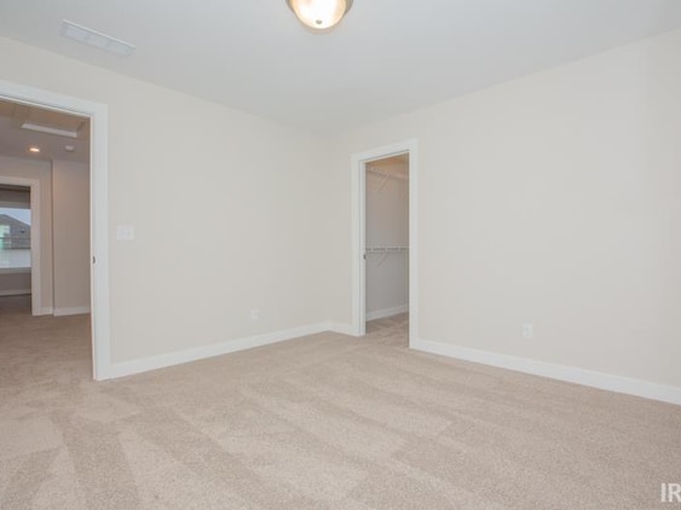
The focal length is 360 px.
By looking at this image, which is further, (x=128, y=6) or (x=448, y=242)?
(x=448, y=242)

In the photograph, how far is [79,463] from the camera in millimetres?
1744

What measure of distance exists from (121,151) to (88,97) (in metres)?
0.44

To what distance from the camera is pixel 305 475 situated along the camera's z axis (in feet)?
5.36

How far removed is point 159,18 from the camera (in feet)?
7.43

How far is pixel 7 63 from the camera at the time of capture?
2524 mm

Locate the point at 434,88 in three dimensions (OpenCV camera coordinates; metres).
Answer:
(0.85, -1.50, 3.18)

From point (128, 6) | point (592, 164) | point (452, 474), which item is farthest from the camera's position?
point (592, 164)

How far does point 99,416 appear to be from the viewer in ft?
7.39

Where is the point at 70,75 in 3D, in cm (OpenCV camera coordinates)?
(-206, -137, 276)

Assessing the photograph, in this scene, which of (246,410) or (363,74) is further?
(363,74)

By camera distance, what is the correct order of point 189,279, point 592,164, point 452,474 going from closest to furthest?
point 452,474 < point 592,164 < point 189,279

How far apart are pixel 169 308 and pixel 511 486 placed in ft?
9.67

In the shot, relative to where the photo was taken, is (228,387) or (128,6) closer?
(128,6)

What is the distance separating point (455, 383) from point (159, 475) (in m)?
2.04

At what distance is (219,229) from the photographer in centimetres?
364

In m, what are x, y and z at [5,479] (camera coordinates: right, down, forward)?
(-1.50, 1.00, 1.62)

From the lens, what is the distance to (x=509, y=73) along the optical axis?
290 centimetres

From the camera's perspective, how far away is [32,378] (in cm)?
292

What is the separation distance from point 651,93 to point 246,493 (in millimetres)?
3432

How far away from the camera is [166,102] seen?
10.7ft

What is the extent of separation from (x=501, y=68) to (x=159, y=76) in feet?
9.26

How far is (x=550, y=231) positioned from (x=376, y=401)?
1.94m
